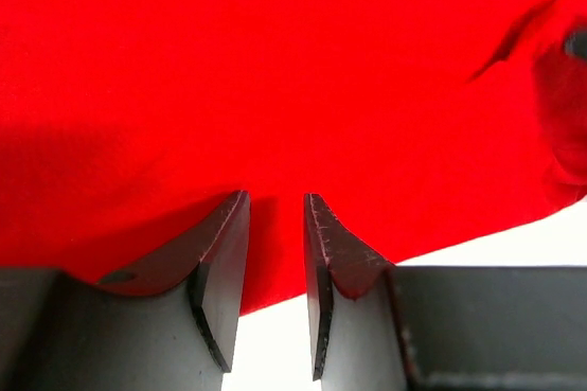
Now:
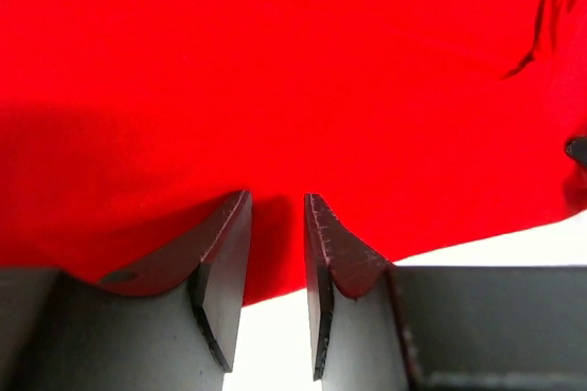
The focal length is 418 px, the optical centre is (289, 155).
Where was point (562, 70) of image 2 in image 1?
[524, 90]
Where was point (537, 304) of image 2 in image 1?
on the gripper
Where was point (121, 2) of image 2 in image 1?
[56, 60]
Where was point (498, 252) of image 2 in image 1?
hidden
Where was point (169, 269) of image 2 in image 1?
on the gripper
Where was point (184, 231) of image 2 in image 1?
on the gripper
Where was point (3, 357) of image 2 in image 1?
on the gripper
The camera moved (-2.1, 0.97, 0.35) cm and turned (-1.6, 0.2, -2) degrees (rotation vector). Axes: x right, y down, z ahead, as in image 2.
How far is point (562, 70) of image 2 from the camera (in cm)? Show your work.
Same point in image 1: (524, 90)
Lens distortion: small
Without the rotation = (524, 90) rotated by (1.6, -0.2, 2) degrees = (525, 86)
Shift in x = 525 - 562 = -37 px
Pixels from centre = 525 - 289 = 236 px
Depth = (focal length * move right - pixels from centre * move ahead) / shift = (418 * (-2.1) - 236 * 0.35) / (-37) = (-877.8 - 82.6) / (-37) = -960.4 / (-37) = 26.0 cm
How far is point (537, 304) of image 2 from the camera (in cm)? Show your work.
Same point in image 1: it moves with the camera, so can't triangulate
Estimated depth: about 3.2 cm
